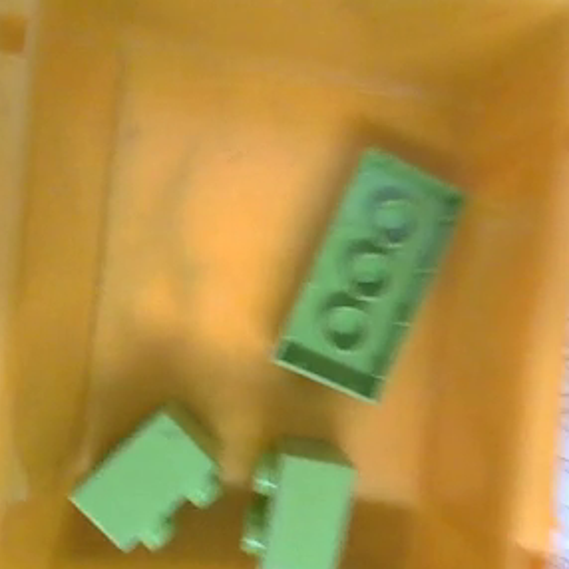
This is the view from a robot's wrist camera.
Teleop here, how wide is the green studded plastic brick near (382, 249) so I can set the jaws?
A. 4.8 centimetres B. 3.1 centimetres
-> B
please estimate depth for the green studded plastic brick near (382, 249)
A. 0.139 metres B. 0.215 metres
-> B
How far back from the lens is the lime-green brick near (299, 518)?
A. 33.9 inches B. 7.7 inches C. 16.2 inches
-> B
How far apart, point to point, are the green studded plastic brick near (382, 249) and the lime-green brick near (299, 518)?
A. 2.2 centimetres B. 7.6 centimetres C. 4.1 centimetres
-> B
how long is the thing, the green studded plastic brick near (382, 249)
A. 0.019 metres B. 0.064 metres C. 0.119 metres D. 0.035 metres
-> B
